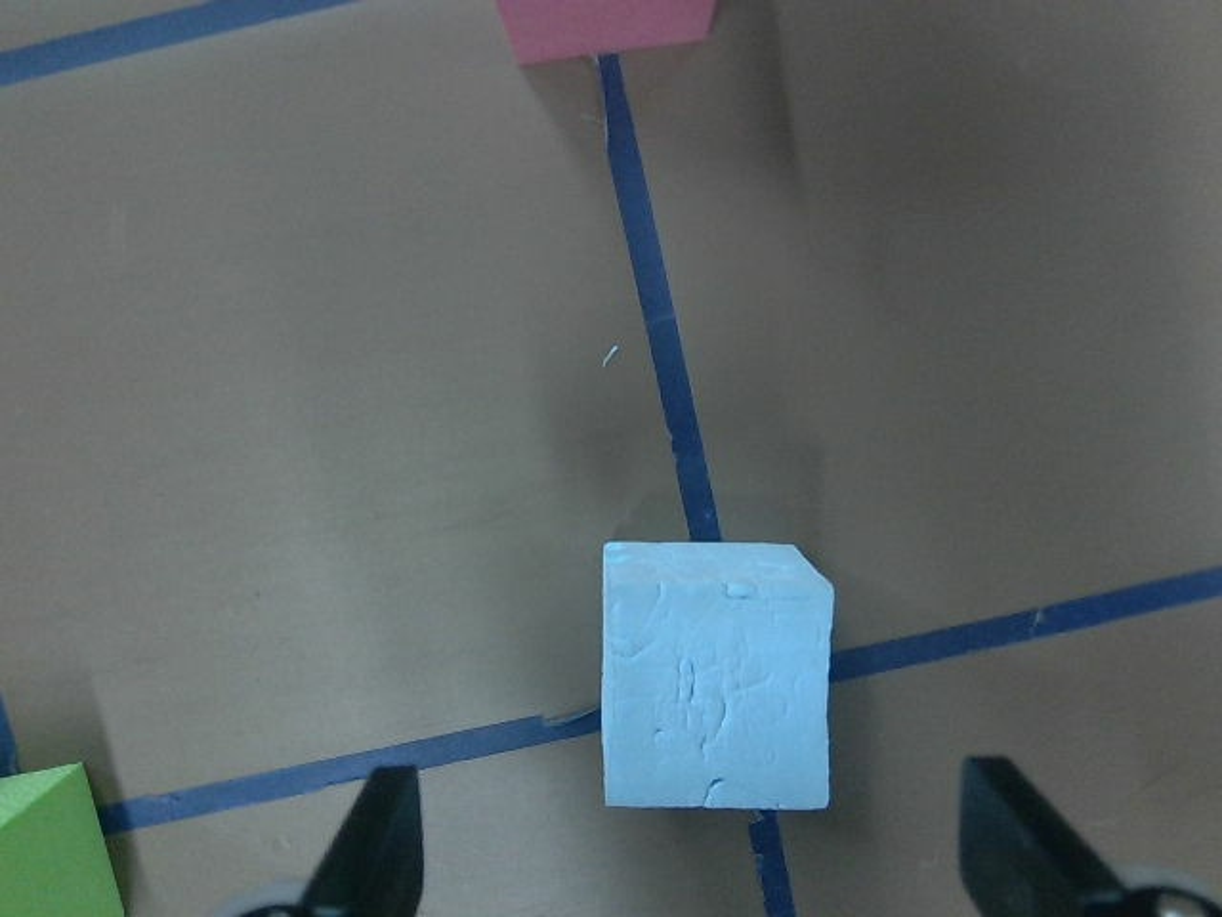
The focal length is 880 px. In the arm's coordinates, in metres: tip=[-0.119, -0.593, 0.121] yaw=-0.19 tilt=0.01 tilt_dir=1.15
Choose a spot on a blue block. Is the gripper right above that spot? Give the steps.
Blue block: at (715, 629)
Going straight down, the gripper lands at: (664, 660)
Error right in the image ≈ 0.013 m
Error up in the image ≈ 0.008 m
Image right, in the arm's axes = (cos(yaw), sin(yaw)) = (cos(-0.19), sin(-0.19)) = (0.982, -0.189)
Image up, in the arm's axes = (-sin(yaw), cos(yaw)) = (0.189, 0.982)
Move = error right × image right + error up × image up = 0.013 × (0.982, -0.189) + 0.008 × (0.189, 0.982) = (0.014, 0.005) m
New position = tip + move = (-0.119, -0.593) + (0.014, 0.005) = (-0.105, -0.588) m
Distance to move = √(0.014² + 0.005²) = 0.015 m
Lined up (within 0.02 m)? 0.015 < 0.02, so yes
